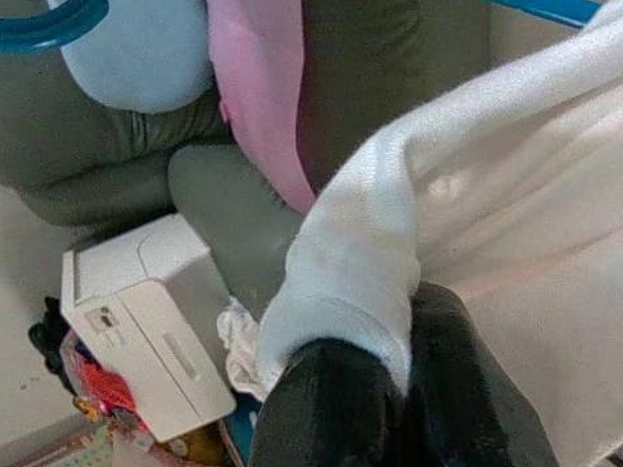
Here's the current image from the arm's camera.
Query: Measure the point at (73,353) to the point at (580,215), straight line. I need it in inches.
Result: Roughly 42.7 in
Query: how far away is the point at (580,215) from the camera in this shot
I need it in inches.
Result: Roughly 4.1 in
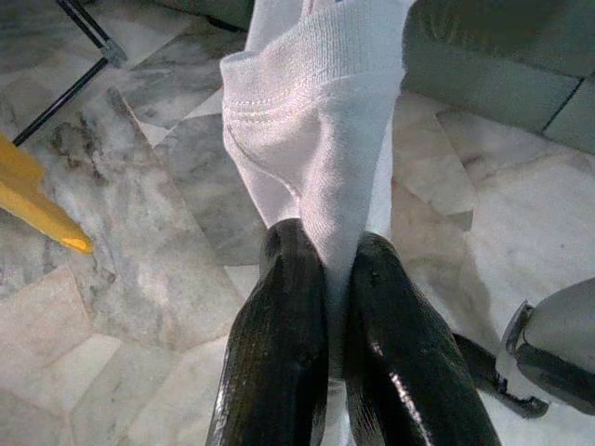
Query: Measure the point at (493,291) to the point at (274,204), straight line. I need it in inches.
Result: Roughly 29.1 in
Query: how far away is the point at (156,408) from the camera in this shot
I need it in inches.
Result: Roughly 28.4 in
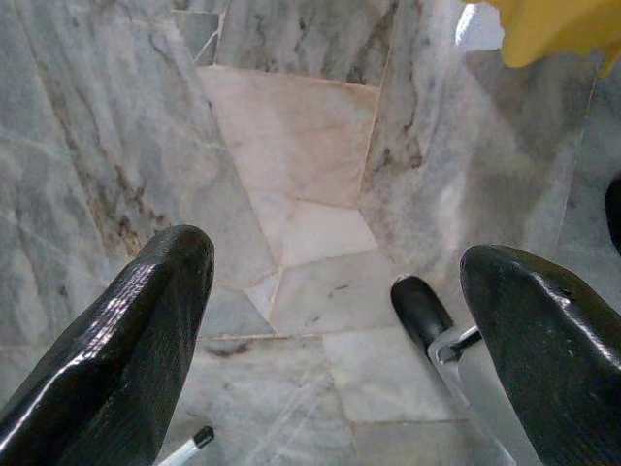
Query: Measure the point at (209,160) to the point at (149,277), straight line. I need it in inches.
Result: Roughly 26.1 in
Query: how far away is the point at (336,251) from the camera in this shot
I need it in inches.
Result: Roughly 25.9 in
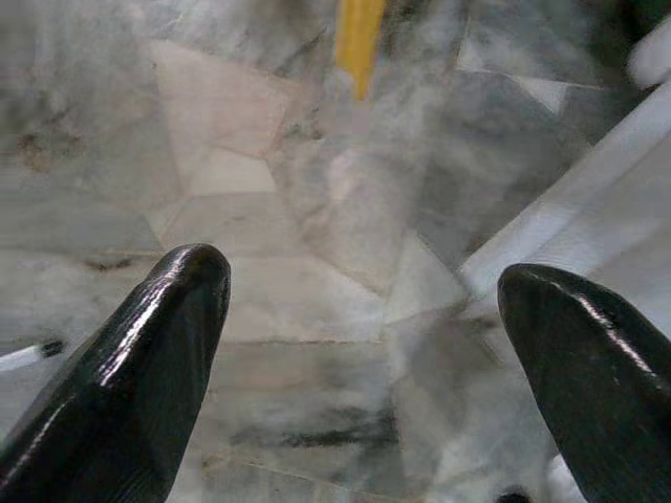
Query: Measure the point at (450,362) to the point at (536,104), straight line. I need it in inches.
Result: Roughly 23.9 in
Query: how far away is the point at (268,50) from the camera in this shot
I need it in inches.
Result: Roughly 36.0 in
